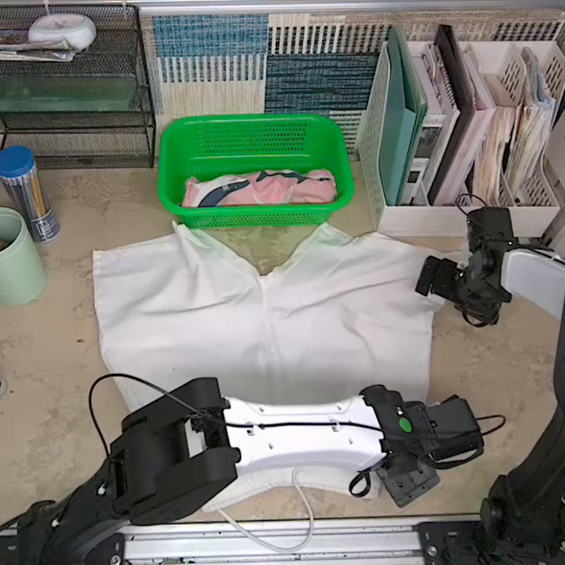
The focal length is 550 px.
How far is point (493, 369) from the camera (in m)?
0.926
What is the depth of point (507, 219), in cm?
81.2
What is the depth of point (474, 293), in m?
0.837
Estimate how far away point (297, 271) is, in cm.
102.7
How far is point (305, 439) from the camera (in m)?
0.520
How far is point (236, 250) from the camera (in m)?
1.071
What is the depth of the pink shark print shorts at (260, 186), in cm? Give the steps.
Actual size ≈ 29.7 cm
Edges: (184, 190), (335, 183)
Apparent size = √((335 − 184)² + (190 − 183)²) = 151 px
Distance = focal length × actual size / apparent size = 550 × 29.7 / 151 = 108.2 cm
